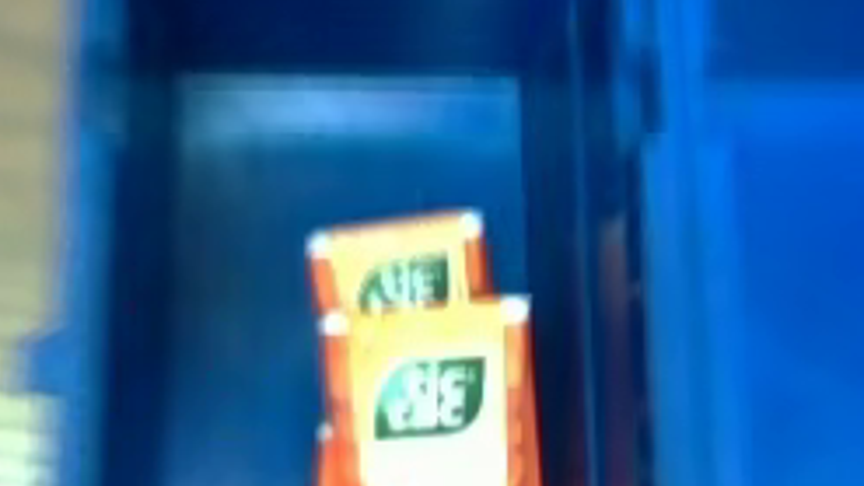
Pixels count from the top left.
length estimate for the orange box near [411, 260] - 4 cm
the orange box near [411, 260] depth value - 23 cm
